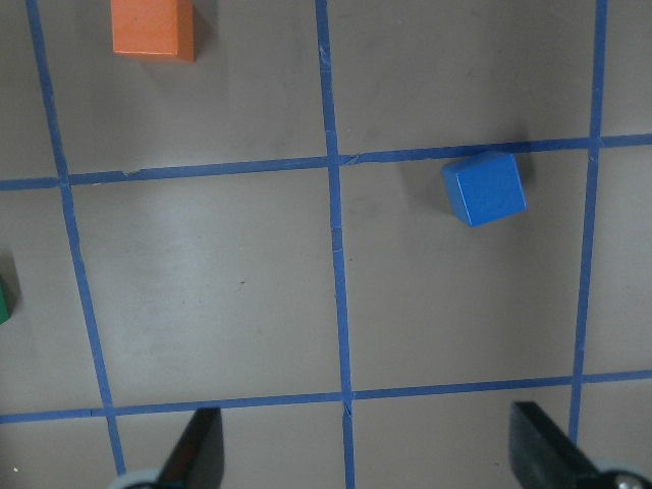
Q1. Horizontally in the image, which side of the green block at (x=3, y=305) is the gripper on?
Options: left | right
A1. right

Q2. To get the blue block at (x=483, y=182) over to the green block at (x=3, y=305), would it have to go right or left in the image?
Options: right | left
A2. left

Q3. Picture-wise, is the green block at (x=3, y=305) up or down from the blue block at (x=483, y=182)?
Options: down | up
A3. down

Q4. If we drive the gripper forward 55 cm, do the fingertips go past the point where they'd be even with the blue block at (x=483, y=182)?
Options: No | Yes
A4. Yes

